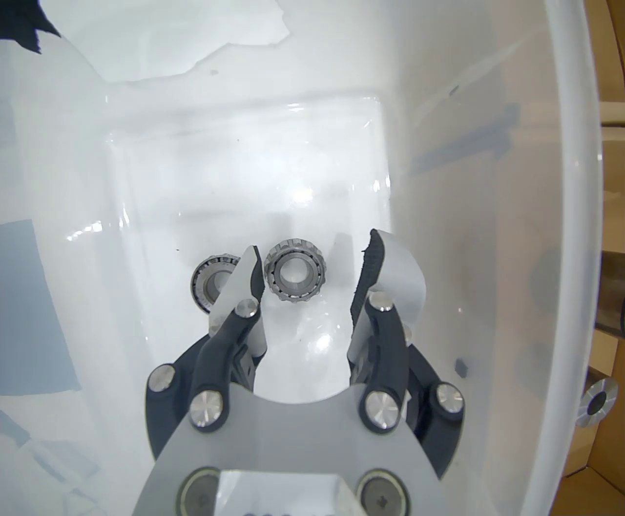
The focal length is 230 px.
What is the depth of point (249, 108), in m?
0.136
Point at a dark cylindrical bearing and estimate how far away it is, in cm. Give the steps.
Location: (294, 266)
Endpoints: (294, 238), (294, 302)
Apparent span = 302 - 238 = 64 px
Real span: about 3.8 cm
Distance from the camera = focal length * real span / apparent span = 230 * 3.8 / 64 = 13.7 cm
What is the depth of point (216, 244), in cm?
14.6
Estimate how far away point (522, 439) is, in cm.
7.5
